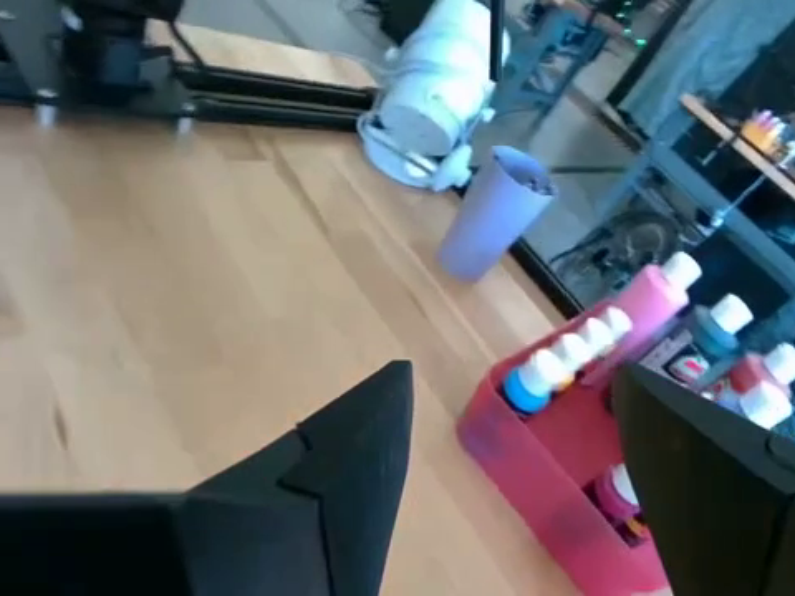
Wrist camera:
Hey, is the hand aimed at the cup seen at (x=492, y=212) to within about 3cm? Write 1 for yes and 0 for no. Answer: 0
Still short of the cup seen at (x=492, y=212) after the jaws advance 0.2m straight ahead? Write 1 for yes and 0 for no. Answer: 1
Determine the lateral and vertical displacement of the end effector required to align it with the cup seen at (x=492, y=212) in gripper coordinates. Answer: right 1.1cm, then down 5.4cm
